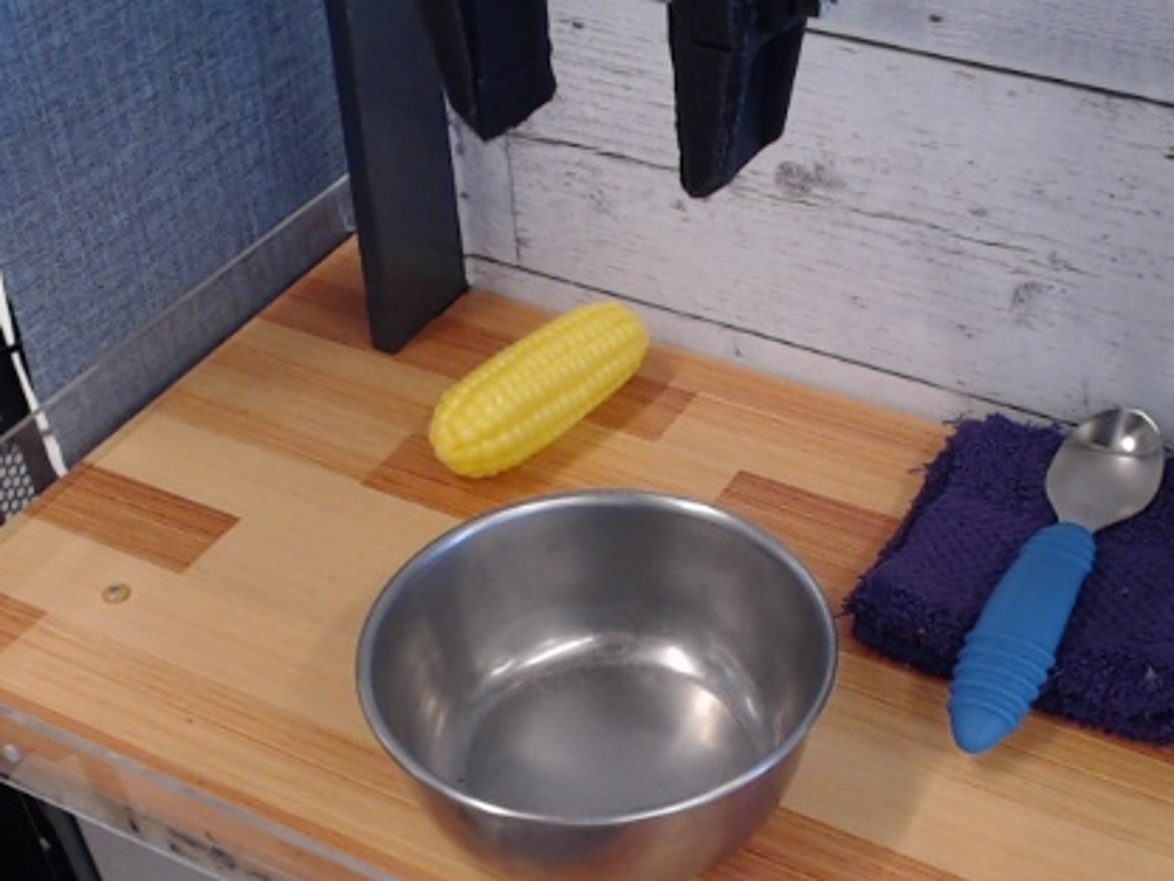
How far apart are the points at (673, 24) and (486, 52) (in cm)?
5.8
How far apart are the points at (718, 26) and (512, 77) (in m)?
0.07
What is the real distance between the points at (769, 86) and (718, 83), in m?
0.03
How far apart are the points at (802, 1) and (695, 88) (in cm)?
2.7
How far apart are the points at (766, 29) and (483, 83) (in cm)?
7.1
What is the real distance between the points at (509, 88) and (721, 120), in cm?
6.5
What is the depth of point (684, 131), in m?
0.34
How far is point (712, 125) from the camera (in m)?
0.33
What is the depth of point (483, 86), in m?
0.36
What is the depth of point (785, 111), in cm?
34.8
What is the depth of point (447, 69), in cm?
36.2
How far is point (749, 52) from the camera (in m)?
0.32
